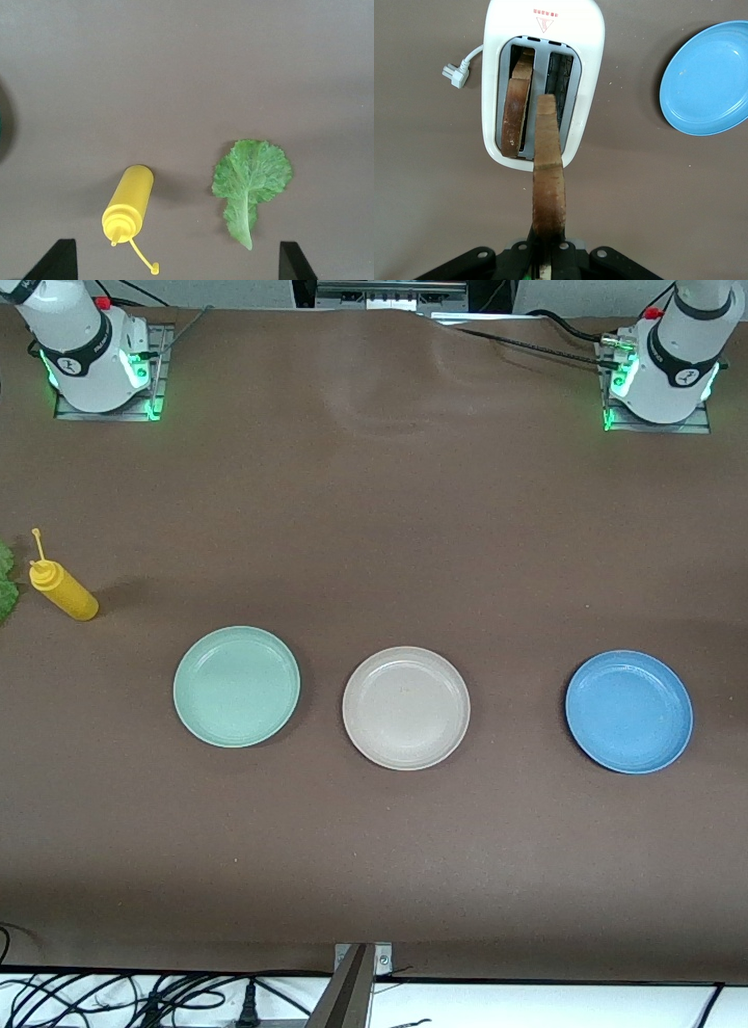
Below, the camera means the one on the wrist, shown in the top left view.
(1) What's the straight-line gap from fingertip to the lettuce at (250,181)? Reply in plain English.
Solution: 14.6 inches in a straight line.
